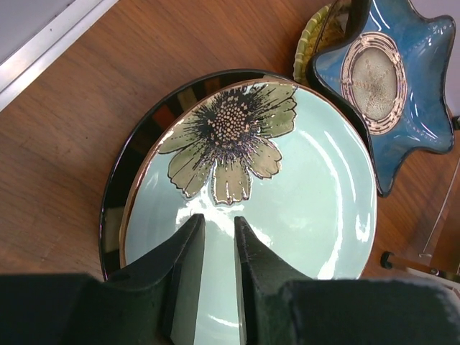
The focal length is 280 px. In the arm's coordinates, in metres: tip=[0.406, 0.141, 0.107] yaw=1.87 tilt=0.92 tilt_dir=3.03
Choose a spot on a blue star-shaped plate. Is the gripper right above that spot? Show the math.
Blue star-shaped plate: at (384, 75)
Where the gripper would land: (199, 213)
Offset right in the picture ≈ 0.221 m
Offset up in the picture ≈ 0.127 m
Picture right, in the arm's axes = (cos(yaw), sin(yaw)) = (cos(1.87), sin(1.87)) = (-0.295, 0.956)
Picture up, in the arm's axes = (-sin(yaw), cos(yaw)) = (-0.956, -0.295)
Move = offset right × picture right + offset up × picture up = 0.221 × (-0.295, 0.956) + 0.127 × (-0.956, -0.295) = (-0.187, 0.174) m
Goal = tip + move = (0.406, 0.141) + (-0.187, 0.174) = (0.219, 0.315) m
Distance to move = √((-0.187)² + 0.174²) = 0.255 m
Lined up (within 0.02 m)? 0.255 ≥ 0.02, so no
